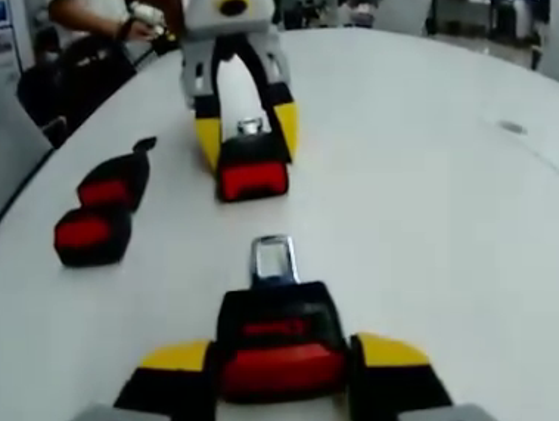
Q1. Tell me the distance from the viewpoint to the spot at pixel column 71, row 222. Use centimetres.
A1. ~16.7 centimetres

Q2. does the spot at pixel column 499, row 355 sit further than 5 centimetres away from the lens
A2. yes

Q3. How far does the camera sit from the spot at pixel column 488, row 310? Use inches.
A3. ~4.9 inches

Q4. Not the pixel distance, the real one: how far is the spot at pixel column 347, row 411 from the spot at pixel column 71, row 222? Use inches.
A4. ~7.4 inches

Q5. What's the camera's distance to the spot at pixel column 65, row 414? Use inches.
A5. ~3.8 inches

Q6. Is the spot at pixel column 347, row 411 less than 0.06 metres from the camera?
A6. no

